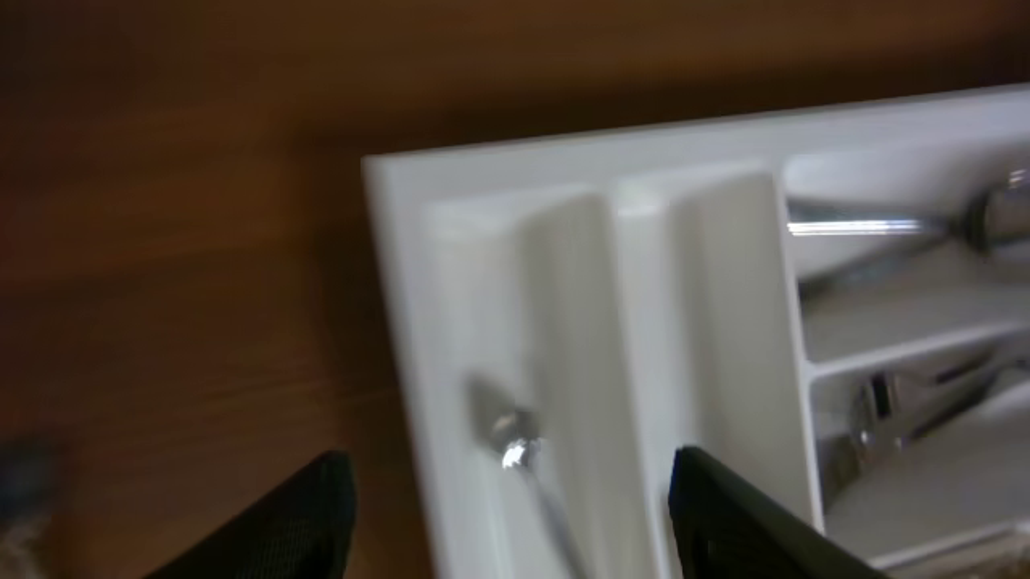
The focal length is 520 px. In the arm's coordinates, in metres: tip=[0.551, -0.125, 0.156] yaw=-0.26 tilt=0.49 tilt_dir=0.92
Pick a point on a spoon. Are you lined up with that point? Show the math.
Spoon: at (517, 441)
Where the gripper would land: (455, 372)
Error right in the image ≈ 0.035 m
Error up in the image ≈ -0.041 m
Image right, in the arm's axes = (cos(yaw), sin(yaw)) = (cos(-0.26), sin(-0.26)) = (0.966, -0.257)
Image up, in the arm's axes = (-sin(yaw), cos(yaw)) = (0.257, 0.966)
Move = error right * image right + error up * image up = 0.035 * (0.966, -0.257) + (-0.041) * (0.257, 0.966) = (0.023, -0.049) m
Target = tip + move = (0.551, -0.125) + (0.023, -0.049) = (0.574, -0.174) m
Length of the move = sqrt(0.023^2 + (-0.049)^2) = 0.054 m
Lined up (within 0.02 m)? 0.054 >= 0.02, so no
